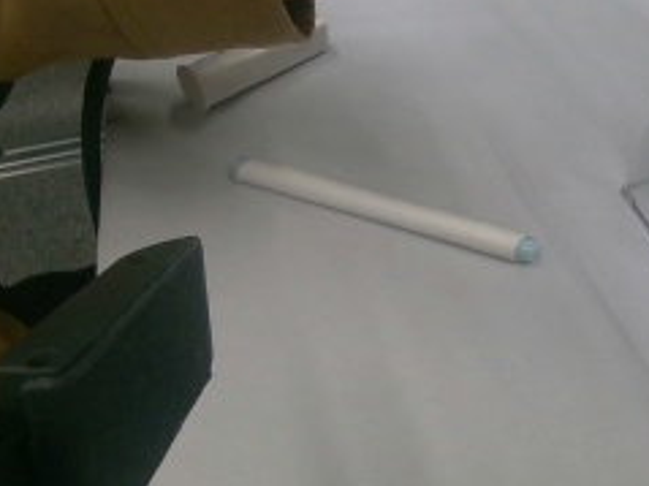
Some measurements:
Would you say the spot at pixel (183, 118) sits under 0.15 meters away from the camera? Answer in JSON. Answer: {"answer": false}
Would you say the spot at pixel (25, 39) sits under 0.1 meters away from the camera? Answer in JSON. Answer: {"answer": false}
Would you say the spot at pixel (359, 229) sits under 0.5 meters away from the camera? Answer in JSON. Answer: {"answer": true}
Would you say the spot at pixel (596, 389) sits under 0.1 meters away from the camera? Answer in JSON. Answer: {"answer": false}
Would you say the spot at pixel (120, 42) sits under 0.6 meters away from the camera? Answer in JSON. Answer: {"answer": true}
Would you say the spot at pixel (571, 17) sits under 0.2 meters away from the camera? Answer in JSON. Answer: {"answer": false}
